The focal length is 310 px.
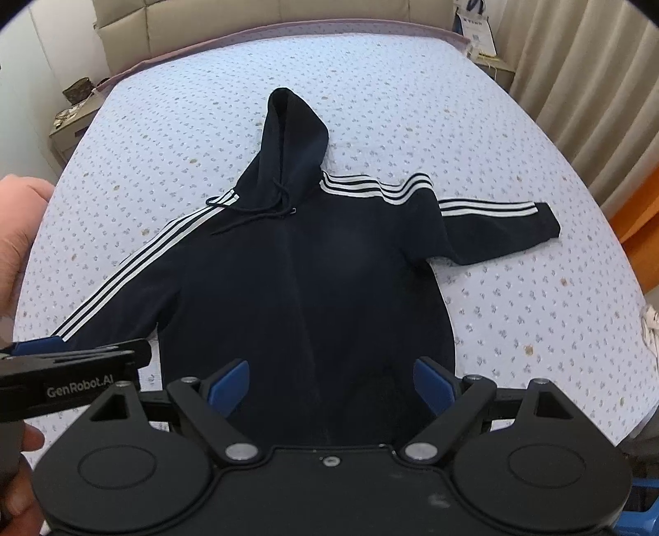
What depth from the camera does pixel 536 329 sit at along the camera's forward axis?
1.529 feet

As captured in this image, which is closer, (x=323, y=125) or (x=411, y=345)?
(x=411, y=345)

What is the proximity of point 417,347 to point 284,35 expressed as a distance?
1.490m

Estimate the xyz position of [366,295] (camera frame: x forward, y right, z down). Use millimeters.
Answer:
(506, 51, 11)

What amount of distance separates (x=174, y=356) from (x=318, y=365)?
239 mm

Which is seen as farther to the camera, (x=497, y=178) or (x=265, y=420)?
(x=497, y=178)

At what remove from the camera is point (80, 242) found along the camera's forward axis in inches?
21.51

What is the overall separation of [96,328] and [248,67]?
1026 millimetres

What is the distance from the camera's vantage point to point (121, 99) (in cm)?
86.9

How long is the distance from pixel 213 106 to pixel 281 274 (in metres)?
0.666

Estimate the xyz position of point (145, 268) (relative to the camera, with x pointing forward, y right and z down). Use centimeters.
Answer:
(51.2, -36.5, -3.9)

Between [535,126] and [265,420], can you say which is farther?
[535,126]

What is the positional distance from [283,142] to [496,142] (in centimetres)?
60.3

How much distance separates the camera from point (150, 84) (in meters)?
0.902

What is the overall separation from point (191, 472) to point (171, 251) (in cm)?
56.7

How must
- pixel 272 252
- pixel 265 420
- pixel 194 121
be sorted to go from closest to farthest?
pixel 265 420 → pixel 272 252 → pixel 194 121

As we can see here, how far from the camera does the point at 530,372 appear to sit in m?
0.433

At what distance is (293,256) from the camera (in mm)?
535

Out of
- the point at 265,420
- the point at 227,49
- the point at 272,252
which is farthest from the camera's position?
the point at 227,49

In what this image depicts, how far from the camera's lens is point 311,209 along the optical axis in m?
0.578

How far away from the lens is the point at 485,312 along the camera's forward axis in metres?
0.486

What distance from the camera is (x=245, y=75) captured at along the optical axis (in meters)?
0.878

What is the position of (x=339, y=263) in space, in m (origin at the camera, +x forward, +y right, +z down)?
(0.529, 0.007, -0.042)
